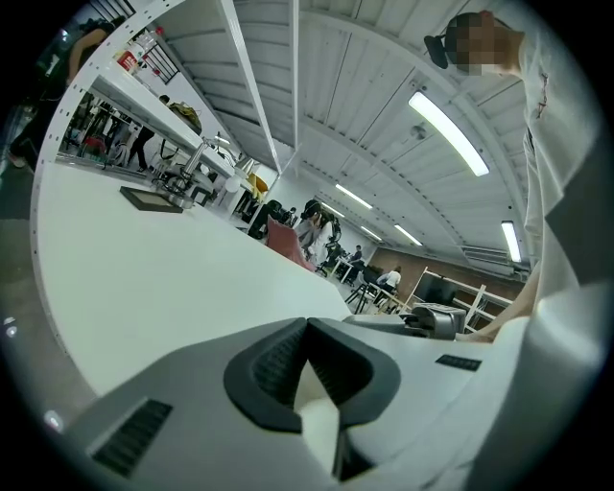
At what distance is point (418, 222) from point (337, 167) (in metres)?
2.702

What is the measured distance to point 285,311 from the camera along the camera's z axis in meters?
0.227

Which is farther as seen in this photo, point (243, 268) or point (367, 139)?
point (367, 139)

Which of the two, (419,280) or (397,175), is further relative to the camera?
(419,280)

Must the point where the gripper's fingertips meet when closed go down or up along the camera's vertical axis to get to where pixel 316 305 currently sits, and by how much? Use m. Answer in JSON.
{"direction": "down", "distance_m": 0.085}

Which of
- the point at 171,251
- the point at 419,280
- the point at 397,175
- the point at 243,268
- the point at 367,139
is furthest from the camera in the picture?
the point at 419,280

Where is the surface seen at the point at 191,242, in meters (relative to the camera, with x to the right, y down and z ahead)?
(-0.225, -0.003, 0.243)

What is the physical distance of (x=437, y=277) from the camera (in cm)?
304.8

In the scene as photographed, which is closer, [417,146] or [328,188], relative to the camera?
[417,146]

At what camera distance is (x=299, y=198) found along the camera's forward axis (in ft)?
14.572

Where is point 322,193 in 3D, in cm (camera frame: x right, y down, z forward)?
(52.9, -157.3, 434.7)

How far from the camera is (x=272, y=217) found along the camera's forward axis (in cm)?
267.0

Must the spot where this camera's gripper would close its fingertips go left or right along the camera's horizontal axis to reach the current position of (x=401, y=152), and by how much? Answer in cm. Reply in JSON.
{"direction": "right", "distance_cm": 152.3}

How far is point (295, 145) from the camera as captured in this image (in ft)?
5.353

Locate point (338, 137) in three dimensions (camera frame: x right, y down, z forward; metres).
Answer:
(0.582, -1.913, 2.238)

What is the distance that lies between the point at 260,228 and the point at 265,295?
2.626 metres

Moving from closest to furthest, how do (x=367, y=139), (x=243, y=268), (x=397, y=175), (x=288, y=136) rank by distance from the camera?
(x=243, y=268) < (x=288, y=136) < (x=367, y=139) < (x=397, y=175)

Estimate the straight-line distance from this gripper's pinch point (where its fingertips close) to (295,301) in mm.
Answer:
182

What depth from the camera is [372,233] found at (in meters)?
4.140

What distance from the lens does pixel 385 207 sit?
12.719ft

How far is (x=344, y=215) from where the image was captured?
4243 mm

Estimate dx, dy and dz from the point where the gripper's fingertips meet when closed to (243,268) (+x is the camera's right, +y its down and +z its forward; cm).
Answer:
(-13.7, -0.1, 17.3)

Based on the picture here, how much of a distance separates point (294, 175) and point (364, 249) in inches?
126.21

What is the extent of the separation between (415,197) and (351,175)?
5.402 feet

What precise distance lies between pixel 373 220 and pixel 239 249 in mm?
4352

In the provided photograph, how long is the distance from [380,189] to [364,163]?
34.89 inches

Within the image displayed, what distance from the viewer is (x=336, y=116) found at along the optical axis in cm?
188.7
